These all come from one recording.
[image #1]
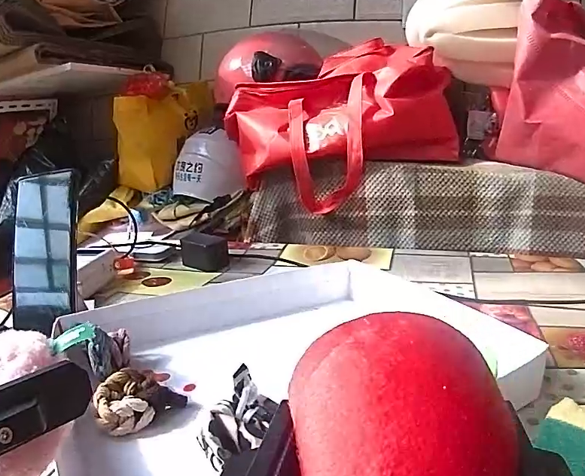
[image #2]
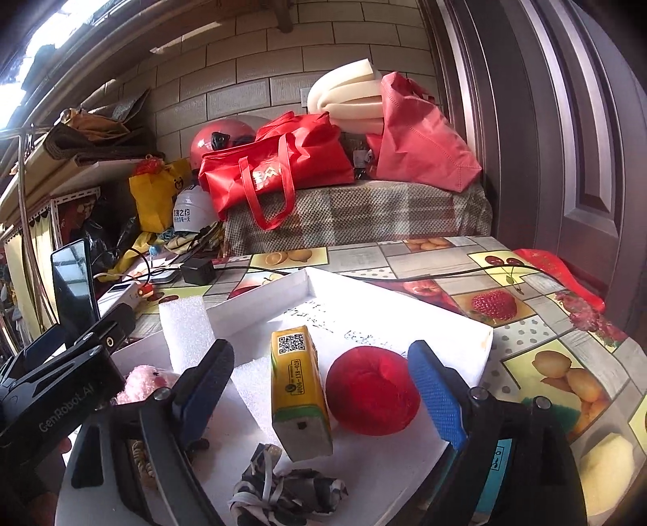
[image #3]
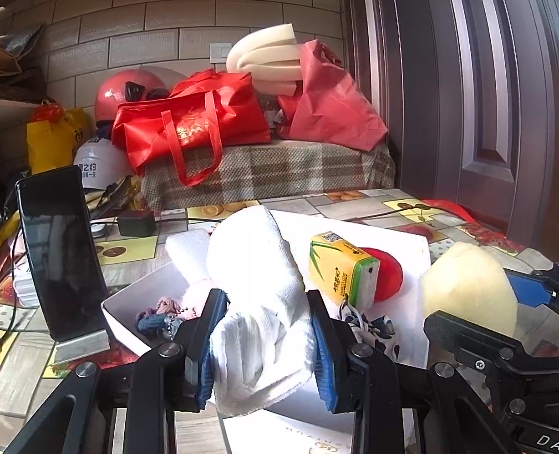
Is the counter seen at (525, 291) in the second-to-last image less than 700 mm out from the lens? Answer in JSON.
{"estimate": true}

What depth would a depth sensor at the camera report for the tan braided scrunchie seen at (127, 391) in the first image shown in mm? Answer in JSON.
{"estimate_mm": 291}

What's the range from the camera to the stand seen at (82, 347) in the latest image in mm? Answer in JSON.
{"estimate_mm": 183}

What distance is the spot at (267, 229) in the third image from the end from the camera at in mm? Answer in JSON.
{"estimate_mm": 858}

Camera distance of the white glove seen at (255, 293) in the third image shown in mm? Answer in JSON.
{"estimate_mm": 99}

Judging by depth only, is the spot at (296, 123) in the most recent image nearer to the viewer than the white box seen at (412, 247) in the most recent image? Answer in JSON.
{"estimate": false}

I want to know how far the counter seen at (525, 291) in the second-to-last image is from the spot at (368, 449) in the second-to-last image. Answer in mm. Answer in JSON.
{"estimate_mm": 326}

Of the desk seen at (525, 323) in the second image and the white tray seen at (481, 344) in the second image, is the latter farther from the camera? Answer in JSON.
{"estimate": false}

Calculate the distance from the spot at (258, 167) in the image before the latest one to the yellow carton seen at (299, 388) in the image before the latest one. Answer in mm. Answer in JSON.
{"estimate_mm": 586}

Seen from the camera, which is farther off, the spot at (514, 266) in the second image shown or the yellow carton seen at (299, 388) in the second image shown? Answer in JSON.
{"estimate": "spot at (514, 266) in the second image shown"}

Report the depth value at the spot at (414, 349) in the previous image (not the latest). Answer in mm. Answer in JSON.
{"estimate_mm": 110}

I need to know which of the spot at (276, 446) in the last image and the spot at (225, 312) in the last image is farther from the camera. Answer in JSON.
{"estimate": "spot at (276, 446) in the last image"}

